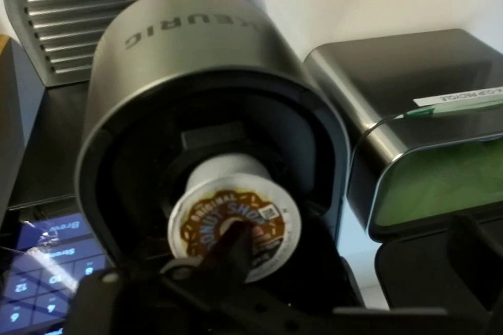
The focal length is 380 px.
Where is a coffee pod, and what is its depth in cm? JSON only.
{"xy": [233, 194], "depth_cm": 14.2}
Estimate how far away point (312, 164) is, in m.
0.189
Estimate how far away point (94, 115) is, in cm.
14.2
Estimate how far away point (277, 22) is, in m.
0.425
